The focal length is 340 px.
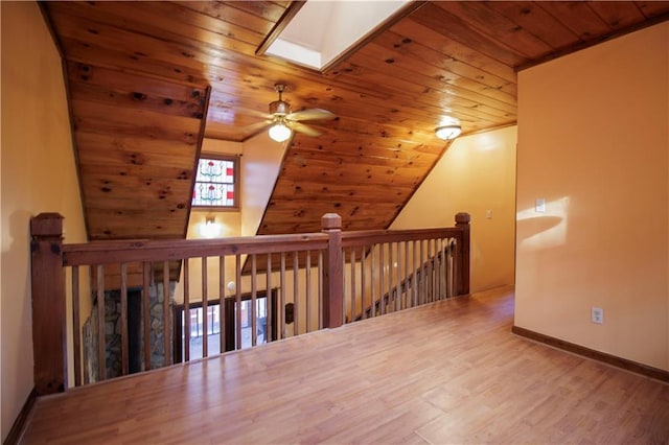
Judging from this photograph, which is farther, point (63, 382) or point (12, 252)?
point (63, 382)

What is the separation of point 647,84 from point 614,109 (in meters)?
0.22

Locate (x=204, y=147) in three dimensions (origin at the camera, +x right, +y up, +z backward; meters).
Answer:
(-2.03, 1.17, -5.25)

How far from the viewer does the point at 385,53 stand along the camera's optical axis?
245 cm

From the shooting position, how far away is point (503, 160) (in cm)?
452

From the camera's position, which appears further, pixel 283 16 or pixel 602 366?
pixel 602 366

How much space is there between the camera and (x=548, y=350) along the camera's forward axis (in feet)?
8.84

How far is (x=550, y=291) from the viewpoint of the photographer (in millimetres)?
2787

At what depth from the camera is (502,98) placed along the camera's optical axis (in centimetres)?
347

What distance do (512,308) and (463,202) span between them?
5.73ft

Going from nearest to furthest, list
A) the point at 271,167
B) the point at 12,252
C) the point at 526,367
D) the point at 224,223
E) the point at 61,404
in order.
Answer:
the point at 12,252 < the point at 61,404 < the point at 526,367 < the point at 271,167 < the point at 224,223

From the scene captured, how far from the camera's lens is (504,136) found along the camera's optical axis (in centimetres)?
447

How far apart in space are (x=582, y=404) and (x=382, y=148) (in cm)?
335

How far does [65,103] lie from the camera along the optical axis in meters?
2.56

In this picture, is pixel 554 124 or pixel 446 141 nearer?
pixel 554 124

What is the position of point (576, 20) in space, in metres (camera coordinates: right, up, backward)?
(1.56, 1.31, -2.18)

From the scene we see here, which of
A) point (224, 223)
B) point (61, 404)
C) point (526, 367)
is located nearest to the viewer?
point (61, 404)

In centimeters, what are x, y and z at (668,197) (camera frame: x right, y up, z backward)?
(214, 16, -215)

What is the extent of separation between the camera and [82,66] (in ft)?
8.05

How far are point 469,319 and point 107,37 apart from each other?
379cm

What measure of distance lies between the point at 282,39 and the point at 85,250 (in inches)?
77.4

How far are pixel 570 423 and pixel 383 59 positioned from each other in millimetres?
2572

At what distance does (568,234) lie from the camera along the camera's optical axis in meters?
2.65
